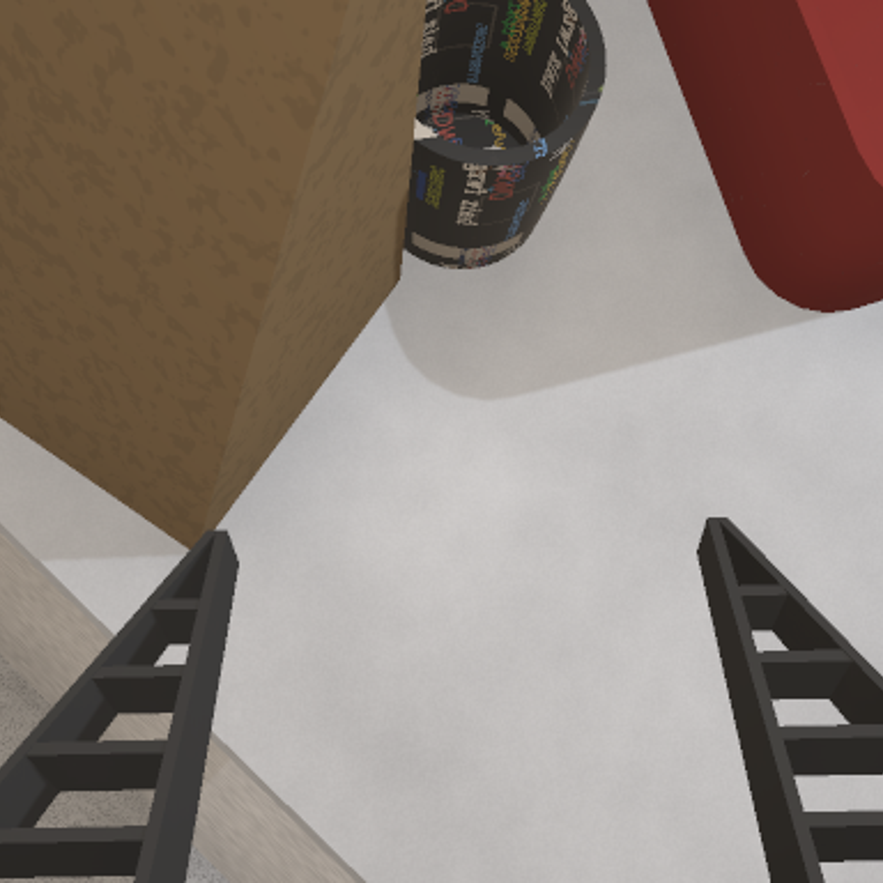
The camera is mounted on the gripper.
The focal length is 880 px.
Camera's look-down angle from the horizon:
79°
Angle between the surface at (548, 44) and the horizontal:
90°
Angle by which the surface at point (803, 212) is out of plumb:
0°
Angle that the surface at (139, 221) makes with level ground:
62°
